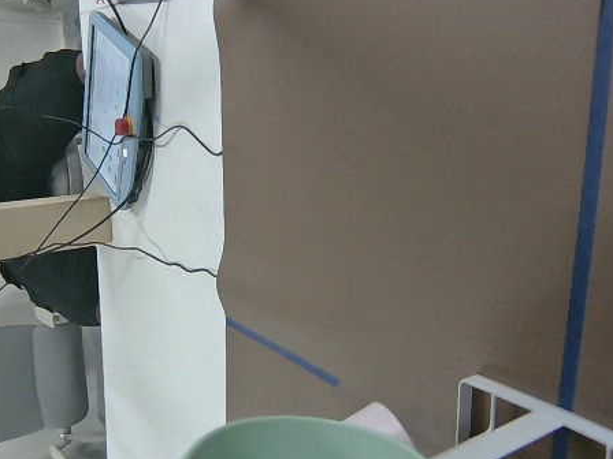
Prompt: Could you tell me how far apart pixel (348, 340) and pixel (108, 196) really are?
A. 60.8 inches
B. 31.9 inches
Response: B

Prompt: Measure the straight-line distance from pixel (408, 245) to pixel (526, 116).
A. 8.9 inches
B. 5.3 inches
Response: B

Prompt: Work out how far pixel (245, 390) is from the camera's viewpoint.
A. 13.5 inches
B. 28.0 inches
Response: B

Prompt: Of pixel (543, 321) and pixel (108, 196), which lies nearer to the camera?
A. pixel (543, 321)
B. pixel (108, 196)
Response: A

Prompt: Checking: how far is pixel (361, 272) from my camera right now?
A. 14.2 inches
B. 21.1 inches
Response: B

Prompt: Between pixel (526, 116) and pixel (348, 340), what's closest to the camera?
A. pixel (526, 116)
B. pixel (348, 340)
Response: A

